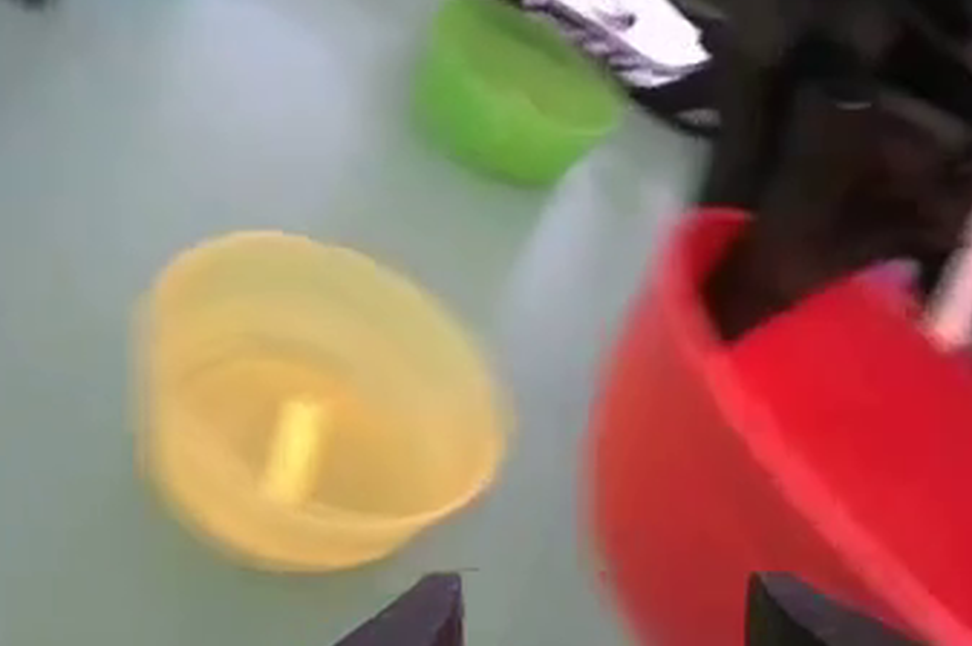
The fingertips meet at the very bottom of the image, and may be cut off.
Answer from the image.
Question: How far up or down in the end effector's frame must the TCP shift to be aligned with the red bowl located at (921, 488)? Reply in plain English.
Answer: It's 3.9 cm down.

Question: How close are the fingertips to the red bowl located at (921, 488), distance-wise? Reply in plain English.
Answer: Estimated at 17.3 cm.

